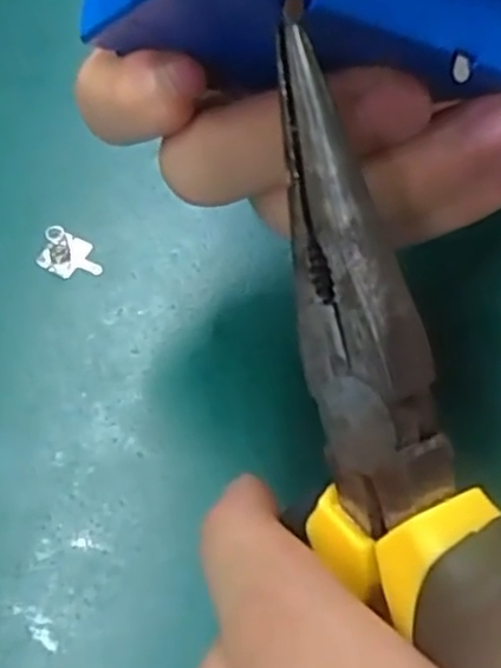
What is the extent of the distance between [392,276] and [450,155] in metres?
0.040

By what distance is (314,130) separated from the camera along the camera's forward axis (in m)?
0.105

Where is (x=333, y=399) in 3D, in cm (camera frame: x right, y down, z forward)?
(1.3, 1.0, 11.5)

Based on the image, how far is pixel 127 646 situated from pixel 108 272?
104 millimetres

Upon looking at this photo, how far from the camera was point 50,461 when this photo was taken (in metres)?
0.193

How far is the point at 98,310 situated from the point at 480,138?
124 mm

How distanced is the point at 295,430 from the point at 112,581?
0.059 m

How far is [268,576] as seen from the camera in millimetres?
110

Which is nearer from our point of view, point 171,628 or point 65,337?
point 171,628

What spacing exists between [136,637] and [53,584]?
0.024 metres

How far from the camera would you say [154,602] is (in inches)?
7.03

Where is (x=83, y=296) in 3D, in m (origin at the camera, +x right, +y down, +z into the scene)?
(-0.050, -0.011, 0.219)

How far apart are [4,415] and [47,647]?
0.059 m

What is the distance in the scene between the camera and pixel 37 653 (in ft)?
0.564

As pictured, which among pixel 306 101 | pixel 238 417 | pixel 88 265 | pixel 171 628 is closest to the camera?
pixel 306 101

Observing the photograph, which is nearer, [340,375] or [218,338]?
[340,375]

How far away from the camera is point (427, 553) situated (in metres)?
0.103

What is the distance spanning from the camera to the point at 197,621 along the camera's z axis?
0.177m

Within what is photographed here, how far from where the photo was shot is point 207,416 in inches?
7.97

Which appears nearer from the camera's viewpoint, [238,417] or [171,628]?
[171,628]

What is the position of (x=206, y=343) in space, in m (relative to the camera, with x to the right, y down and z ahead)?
(-0.013, 0.003, 0.215)

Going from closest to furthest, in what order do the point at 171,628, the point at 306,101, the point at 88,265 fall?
the point at 306,101
the point at 171,628
the point at 88,265

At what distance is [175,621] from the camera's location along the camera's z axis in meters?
0.177
